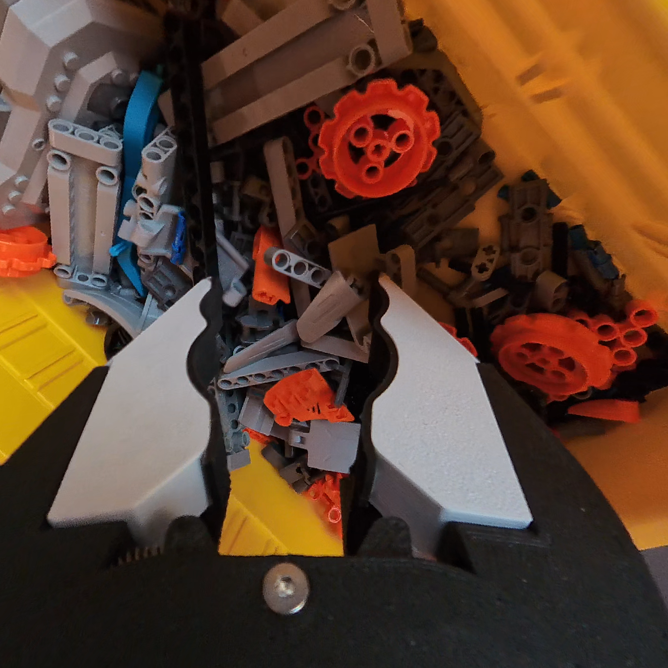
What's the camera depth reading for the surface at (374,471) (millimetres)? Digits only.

74

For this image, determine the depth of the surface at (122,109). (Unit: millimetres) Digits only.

135

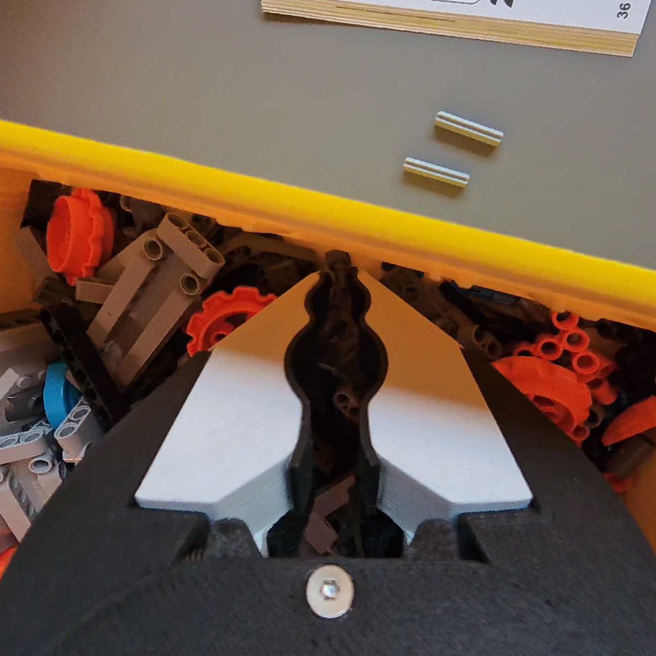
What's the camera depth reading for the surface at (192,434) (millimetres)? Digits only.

77

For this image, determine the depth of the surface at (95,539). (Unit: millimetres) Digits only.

62

